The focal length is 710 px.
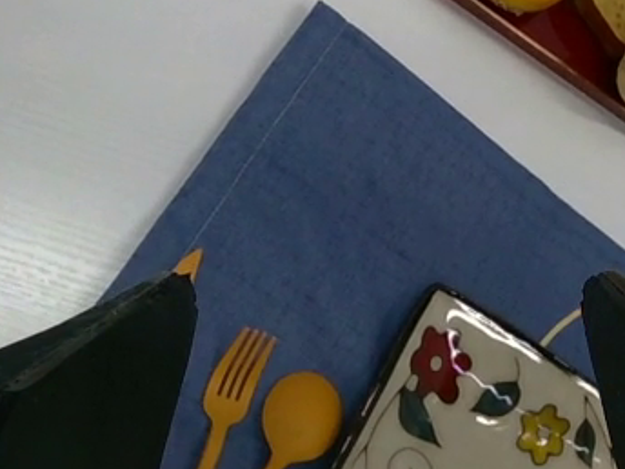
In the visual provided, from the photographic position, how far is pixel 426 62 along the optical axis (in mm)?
430

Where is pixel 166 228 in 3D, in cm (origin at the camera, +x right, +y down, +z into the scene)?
(-7.1, -0.4, 36.7)

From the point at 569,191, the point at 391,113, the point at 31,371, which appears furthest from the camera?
the point at 569,191

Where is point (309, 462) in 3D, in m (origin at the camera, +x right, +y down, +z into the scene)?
(0.000, 0.115, 0.368)

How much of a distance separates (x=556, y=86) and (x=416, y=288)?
0.175 metres

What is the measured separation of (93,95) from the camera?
14.58 inches

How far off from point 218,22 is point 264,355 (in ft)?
0.593

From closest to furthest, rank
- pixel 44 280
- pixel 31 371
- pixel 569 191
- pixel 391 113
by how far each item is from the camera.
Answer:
pixel 31 371, pixel 44 280, pixel 391 113, pixel 569 191

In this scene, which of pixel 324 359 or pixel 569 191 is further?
pixel 569 191

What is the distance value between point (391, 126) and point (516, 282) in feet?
0.398

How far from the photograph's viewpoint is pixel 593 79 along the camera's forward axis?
0.460 metres

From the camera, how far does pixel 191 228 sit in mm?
371

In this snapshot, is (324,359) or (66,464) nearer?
(66,464)

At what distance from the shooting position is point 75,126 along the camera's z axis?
36.6cm

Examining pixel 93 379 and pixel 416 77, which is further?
pixel 416 77

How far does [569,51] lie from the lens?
457mm

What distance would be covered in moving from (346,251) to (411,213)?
46 mm

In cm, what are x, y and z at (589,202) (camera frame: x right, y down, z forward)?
(18.4, -2.1, 45.1)

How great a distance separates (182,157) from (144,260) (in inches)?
2.25

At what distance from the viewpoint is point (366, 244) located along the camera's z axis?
0.398m

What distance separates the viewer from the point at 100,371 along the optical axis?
0.366ft

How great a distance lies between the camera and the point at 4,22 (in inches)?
14.33

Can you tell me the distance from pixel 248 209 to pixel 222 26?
103 millimetres
